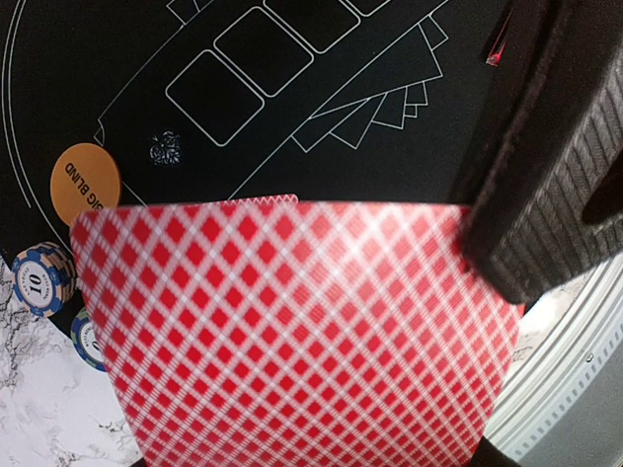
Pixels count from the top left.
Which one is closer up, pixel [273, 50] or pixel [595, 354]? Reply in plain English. Comparing pixel [273, 50] with pixel [595, 354], the nearer to the camera is pixel [273, 50].
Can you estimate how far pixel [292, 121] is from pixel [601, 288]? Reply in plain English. Between pixel [601, 288] and pixel [292, 121], the distance is 29.1 centimetres.
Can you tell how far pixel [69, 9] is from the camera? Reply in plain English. In camera coordinates, pixel [69, 9] has a depth of 13.3 centimetres.
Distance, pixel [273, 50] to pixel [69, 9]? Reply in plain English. In the real scene, pixel [273, 50] and pixel [69, 9] are separated by 13.5 centimetres, point to point.
